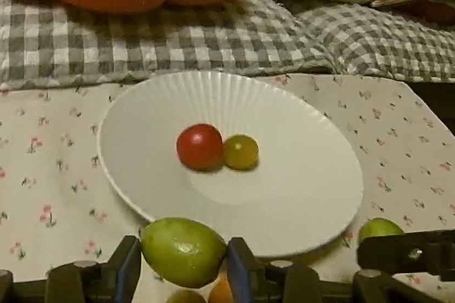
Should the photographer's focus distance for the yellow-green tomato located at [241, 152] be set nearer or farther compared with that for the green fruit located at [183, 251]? farther
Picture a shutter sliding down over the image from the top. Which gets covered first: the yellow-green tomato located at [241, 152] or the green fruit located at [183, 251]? the yellow-green tomato
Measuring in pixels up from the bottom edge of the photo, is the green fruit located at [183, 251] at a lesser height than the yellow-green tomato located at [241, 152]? yes
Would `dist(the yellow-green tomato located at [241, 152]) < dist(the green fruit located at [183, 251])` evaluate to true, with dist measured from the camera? no
